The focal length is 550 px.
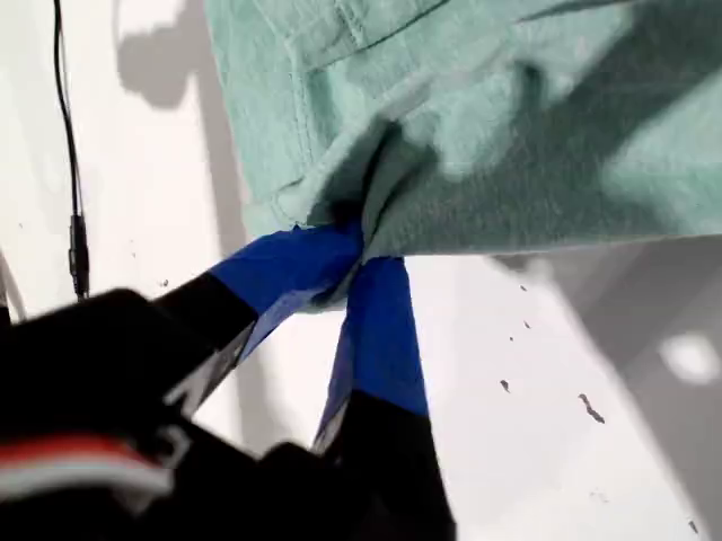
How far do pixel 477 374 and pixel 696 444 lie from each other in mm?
76

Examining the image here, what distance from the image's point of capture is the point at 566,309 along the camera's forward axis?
19.0cm

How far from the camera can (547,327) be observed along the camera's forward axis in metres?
0.20

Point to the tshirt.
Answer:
[508, 136]

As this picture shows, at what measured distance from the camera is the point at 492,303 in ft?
0.68

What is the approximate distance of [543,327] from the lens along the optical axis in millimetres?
198

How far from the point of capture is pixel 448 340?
226mm

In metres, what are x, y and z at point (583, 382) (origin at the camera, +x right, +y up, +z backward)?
(0.079, -0.039, -0.194)

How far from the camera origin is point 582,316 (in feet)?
0.61

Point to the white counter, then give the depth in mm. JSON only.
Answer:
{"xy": [542, 383], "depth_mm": 204}

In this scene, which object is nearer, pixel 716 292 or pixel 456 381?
pixel 716 292

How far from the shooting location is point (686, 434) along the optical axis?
17.7 cm

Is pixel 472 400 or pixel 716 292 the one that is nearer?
pixel 716 292

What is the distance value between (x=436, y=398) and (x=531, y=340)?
5.6 centimetres

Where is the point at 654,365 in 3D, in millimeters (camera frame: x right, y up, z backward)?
(94, -30, -177)

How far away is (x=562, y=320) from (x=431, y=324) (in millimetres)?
54

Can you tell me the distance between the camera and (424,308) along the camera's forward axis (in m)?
0.23

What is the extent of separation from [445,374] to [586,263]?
78mm

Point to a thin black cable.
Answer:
(71, 148)
